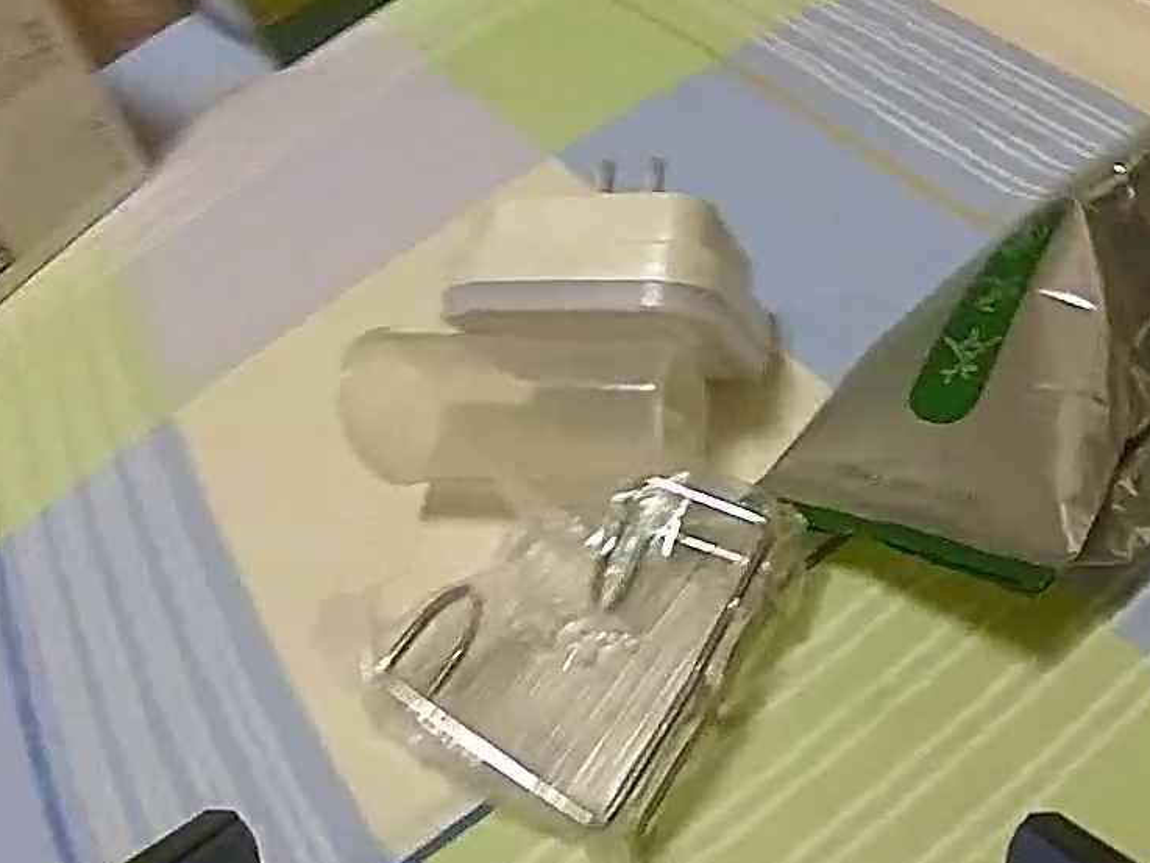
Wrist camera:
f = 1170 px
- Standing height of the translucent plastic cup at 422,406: 1.8 inches
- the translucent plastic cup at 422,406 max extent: 3.2 inches
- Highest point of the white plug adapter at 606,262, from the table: 2.4 inches
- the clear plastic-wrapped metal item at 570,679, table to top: 1.2 inches
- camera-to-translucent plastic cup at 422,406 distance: 9.9 inches
